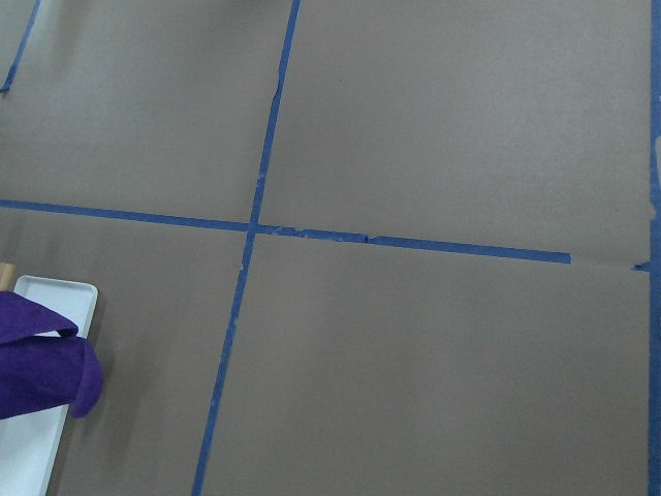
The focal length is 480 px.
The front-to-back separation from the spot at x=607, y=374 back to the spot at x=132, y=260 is 12.9 centimeters.
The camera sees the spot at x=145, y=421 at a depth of 49.4 centimeters.
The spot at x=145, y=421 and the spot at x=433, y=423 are 29.2 centimeters apart.
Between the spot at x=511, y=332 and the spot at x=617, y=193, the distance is 17.0 centimeters.
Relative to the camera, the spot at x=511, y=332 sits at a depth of 44.5 centimeters.
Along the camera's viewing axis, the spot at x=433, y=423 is 43.8 centimeters out.
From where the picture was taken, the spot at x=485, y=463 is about 42.0 centimeters away.
